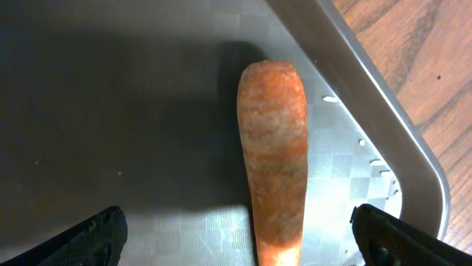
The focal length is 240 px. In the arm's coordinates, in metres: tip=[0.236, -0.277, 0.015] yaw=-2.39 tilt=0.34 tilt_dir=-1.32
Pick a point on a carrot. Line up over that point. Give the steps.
Carrot: pixel (271, 93)
Where the gripper would land: (228, 197)
Offset right in the picture ≈ 0.010 m
Offset up in the picture ≈ 0.049 m
Picture right, in the arm's axes = (cos(yaw), sin(yaw)) = (cos(-2.39), sin(-2.39)) = (-0.731, -0.683)
Picture up, in the arm's axes = (-sin(yaw), cos(yaw)) = (0.683, -0.731)
Move = offset right × picture right + offset up × picture up = 0.010 × (-0.731, -0.683) + 0.049 × (0.683, -0.731) = (0.026, -0.043) m
New position = tip + move = (0.236, -0.277) + (0.026, -0.043) = (0.262, -0.320) m
Distance to move = √(0.026² + (-0.043)²) = 0.050 m
Lined up before moving (within 0.02 m)? 0.050 ≥ 0.02, so no
